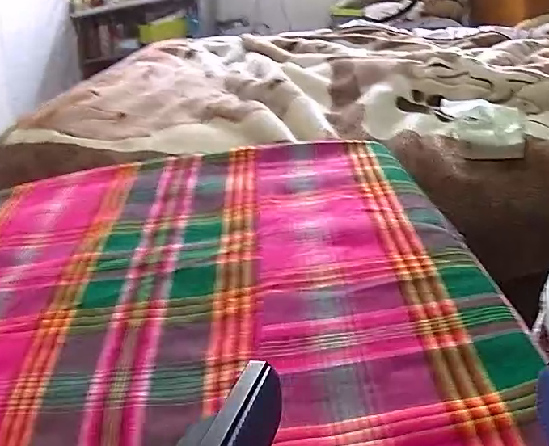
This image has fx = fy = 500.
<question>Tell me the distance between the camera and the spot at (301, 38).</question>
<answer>Approx. 145.0cm</answer>
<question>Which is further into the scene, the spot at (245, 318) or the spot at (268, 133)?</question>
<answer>The spot at (268, 133)</answer>
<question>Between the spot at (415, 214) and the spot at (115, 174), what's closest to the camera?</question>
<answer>The spot at (415, 214)</answer>
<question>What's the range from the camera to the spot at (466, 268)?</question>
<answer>Approx. 33.5cm</answer>
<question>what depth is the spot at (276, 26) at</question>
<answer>Approx. 268.4cm</answer>
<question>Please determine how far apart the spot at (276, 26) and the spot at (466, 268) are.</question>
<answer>Approx. 261.7cm</answer>
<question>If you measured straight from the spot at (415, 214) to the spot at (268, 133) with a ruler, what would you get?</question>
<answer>Approx. 41.0cm</answer>
